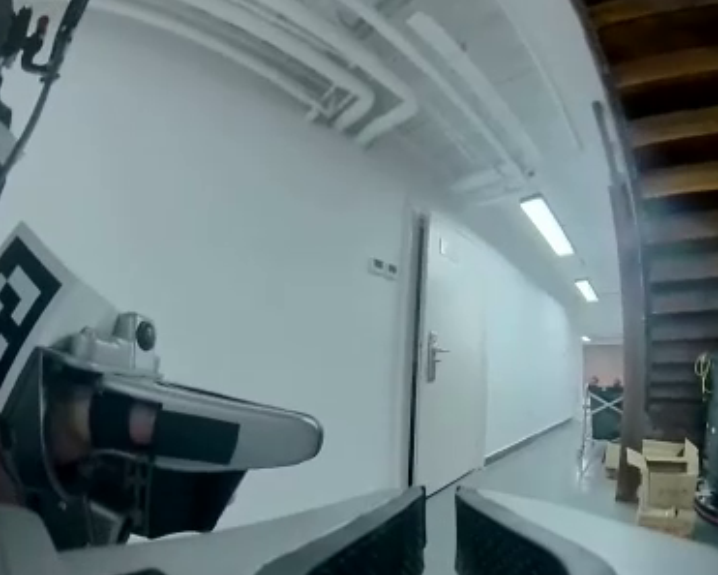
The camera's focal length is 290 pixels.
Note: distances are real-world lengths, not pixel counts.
how far between the point at x=517, y=211 and the point at x=488, y=388
6.0 feet.
Is it the point at x=676, y=167 or the point at x=517, y=211 that's farther from the camera?
The point at x=517, y=211.
How far from the point at x=519, y=357 is the point at x=635, y=128?
8.2 feet.
From the camera, how far is the point at x=566, y=461?
6.7 feet.
